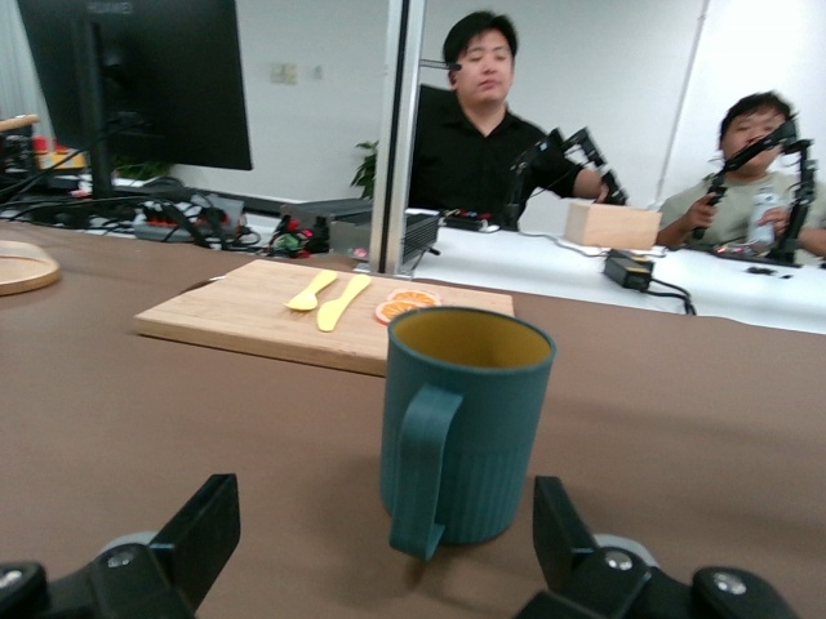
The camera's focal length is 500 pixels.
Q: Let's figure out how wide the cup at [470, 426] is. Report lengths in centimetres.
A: About 7.2 centimetres, judging by the image.
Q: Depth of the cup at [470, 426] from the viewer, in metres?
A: 0.212 metres from the camera.
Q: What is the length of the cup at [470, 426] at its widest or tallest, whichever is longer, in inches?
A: I'd say 4.7 inches.
